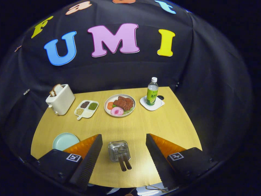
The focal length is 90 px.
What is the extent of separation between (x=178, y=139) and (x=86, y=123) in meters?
0.530

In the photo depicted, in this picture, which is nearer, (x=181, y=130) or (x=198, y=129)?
(x=181, y=130)

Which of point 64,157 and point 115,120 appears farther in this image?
point 115,120

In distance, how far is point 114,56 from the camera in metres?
0.589

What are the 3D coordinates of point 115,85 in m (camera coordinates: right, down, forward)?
(-0.131, -0.131, 0.783)

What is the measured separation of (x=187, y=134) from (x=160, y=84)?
609 millimetres

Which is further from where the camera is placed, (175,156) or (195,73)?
(195,73)

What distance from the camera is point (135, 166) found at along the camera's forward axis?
265 millimetres

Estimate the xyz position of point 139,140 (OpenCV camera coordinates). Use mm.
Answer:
(44, 231, 375)

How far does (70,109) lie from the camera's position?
0.571 m

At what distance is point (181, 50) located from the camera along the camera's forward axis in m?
0.591

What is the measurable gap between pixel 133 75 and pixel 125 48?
27.2 centimetres

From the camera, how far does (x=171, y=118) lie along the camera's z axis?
470 millimetres

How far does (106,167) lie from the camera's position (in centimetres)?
26.1

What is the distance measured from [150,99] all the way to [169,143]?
0.418 meters

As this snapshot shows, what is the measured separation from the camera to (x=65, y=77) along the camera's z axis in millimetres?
622

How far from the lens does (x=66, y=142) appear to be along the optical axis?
1.098ft
